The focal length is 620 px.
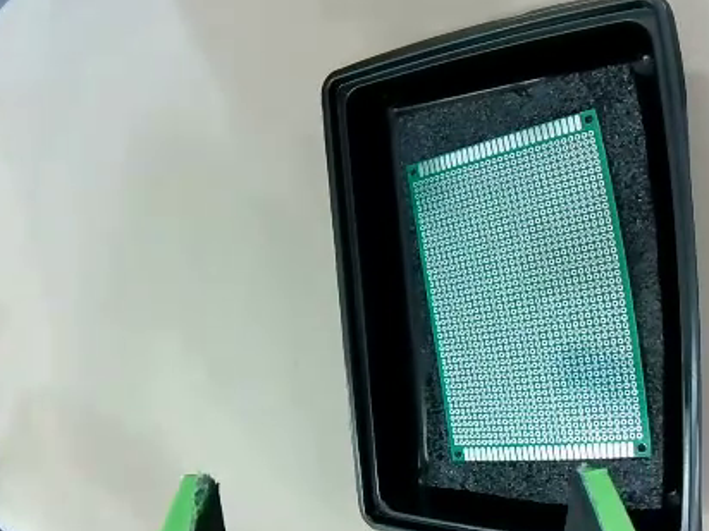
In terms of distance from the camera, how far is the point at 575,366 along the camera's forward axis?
0.204 m

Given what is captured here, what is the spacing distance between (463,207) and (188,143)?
189 millimetres

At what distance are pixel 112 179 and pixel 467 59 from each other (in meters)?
0.281

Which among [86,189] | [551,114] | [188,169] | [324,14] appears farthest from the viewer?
[86,189]

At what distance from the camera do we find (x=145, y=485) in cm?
40.2

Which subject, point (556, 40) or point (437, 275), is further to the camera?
point (437, 275)

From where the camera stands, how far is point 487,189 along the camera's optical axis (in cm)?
22.3

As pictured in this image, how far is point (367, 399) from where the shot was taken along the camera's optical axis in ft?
0.798

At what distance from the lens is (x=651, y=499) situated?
18.7 centimetres

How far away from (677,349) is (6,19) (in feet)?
2.146

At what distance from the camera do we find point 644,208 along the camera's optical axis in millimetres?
190

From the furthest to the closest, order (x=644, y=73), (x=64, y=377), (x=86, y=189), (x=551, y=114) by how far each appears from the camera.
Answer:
(x=64, y=377), (x=86, y=189), (x=551, y=114), (x=644, y=73)

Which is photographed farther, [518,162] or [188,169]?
[188,169]

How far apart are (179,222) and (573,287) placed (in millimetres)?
238

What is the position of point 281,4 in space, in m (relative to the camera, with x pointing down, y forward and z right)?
(-0.136, 0.301, -0.038)

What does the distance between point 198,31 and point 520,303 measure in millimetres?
249

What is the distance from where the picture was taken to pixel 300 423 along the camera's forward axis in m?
0.304

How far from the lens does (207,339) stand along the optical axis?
347mm

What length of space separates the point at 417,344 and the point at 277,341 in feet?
0.296

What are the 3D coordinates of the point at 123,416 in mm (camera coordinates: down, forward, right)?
(106, 413, -167)

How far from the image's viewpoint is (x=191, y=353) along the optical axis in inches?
14.01

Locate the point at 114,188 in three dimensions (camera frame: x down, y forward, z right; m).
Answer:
(-0.055, 0.402, -0.164)
